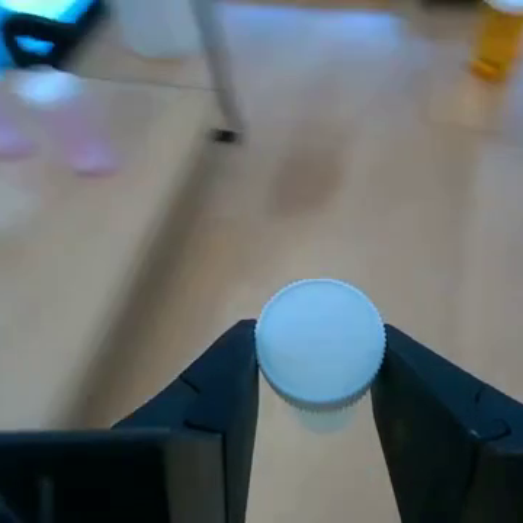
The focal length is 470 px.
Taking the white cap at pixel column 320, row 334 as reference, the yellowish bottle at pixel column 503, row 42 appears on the right side in the photo.
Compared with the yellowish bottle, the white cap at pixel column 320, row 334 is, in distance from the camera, closer.
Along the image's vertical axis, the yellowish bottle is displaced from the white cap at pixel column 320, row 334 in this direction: up.
